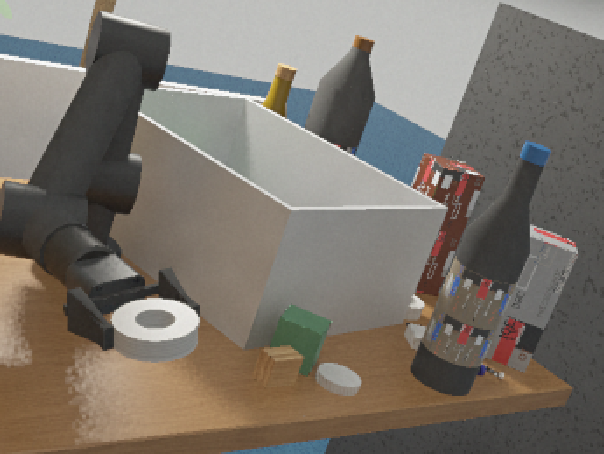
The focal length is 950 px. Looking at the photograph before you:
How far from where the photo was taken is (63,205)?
35.10 inches

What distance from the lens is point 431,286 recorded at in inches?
55.16

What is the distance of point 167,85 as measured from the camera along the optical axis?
5.340ft

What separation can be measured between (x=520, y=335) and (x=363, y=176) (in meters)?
0.297

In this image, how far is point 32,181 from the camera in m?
0.912

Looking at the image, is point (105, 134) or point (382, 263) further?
point (382, 263)

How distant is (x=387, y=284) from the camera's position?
1.196m

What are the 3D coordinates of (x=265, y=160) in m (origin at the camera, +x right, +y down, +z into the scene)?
(-0.055, -0.099, 1.417)

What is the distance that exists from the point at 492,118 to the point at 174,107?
656 millimetres

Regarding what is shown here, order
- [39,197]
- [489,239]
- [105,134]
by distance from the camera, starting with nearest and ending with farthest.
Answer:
[39,197] → [105,134] → [489,239]

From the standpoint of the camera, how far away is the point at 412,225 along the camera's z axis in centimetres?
117.3

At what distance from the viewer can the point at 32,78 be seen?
1.476 metres

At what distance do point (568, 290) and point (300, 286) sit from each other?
702mm

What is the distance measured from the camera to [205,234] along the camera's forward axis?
3.540 feet

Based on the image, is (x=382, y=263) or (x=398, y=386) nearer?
(x=398, y=386)

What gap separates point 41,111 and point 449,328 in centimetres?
78.1

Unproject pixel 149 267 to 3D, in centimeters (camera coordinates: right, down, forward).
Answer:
(-18.4, 4.9, 114.6)
